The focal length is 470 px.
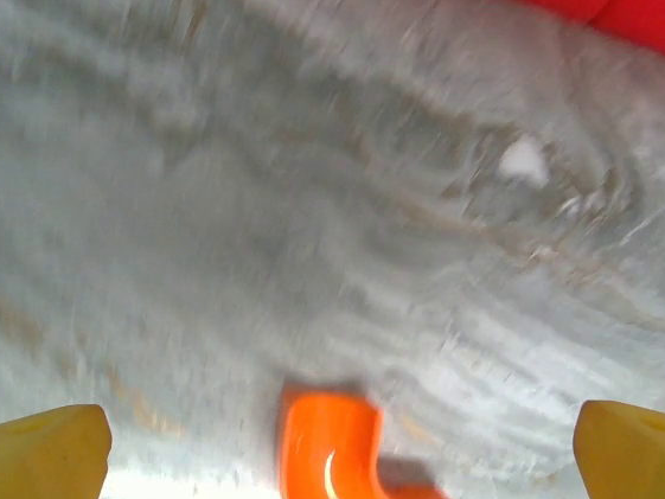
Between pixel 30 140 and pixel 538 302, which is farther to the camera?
pixel 538 302

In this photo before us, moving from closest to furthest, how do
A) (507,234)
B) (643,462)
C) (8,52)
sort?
(643,462) → (8,52) → (507,234)

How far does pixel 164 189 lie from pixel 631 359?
0.197 meters

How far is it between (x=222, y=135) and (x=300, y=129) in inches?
1.08

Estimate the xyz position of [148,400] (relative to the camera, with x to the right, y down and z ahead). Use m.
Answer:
(-0.061, 0.050, 0.153)

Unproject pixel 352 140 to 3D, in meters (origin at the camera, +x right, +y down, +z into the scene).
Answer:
(0.007, -0.040, 0.170)

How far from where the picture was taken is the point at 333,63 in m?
0.169

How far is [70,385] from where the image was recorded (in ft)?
0.485

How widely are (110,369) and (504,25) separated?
0.635 ft

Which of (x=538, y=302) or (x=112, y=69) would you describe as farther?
(x=538, y=302)

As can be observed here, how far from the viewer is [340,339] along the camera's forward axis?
167 mm

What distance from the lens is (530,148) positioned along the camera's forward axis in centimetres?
18.5

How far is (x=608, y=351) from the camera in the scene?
0.625 feet

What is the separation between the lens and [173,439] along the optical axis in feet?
0.505

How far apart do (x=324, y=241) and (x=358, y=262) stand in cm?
1.5

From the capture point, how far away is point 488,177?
181 mm

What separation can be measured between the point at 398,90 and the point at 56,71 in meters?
0.117

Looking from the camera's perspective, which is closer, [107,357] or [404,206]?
[107,357]

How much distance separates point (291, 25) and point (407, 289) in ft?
0.342

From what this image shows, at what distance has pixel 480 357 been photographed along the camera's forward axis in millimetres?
178

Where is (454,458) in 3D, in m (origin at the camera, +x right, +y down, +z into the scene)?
(0.046, 0.079, 0.175)

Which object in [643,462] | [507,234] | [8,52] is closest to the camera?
[643,462]

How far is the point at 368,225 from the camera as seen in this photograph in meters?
0.170
